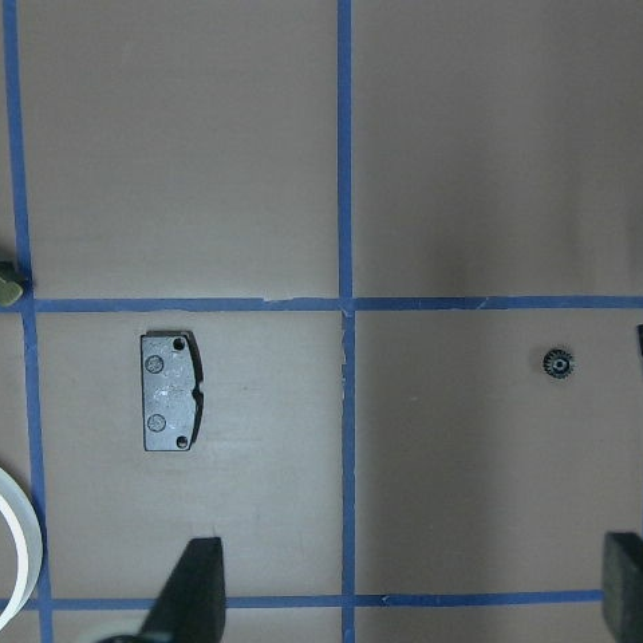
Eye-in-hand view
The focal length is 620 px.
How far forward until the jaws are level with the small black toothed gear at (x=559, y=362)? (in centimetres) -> roughly 26.3 centimetres
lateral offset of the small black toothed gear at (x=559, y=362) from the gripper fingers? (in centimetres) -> right 12.2 centimetres
